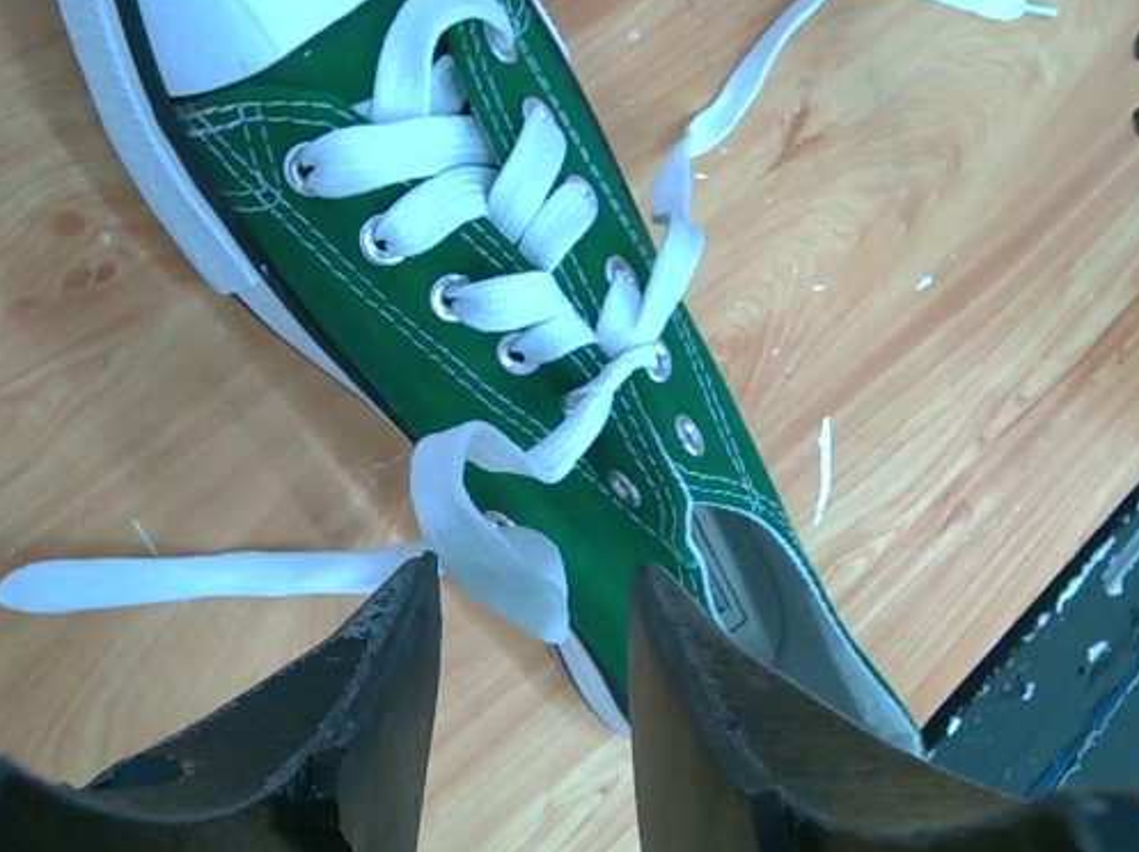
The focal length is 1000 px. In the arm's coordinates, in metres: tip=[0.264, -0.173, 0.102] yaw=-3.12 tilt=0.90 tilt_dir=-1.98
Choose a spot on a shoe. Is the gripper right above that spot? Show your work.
Shoe: at (344, 113)
Where the gripper would land: (500, 567)
Offset right in the image: about -0.014 m
Offset up in the image: about 0.076 m
Image right, in the arm's axes = (cos(yaw), sin(yaw)) = (cos(-3.12), sin(-3.12)) = (-1.000, -0.022)
Image up, in the arm's axes = (-sin(yaw), cos(yaw)) = (0.022, -1.000)
Move = offset right * image right + offset up * image up = -0.014 * (-1.000, -0.022) + 0.076 * (0.022, -1.000) = (0.016, -0.076) m
Target = tip + move = (0.264, -0.173) + (0.016, -0.076) = (0.280, -0.249) m
Distance to move = sqrt(0.016^2 + (-0.076)^2) = 0.078 m
Lined up (within 0.02 m)? 0.078 >= 0.02, so no
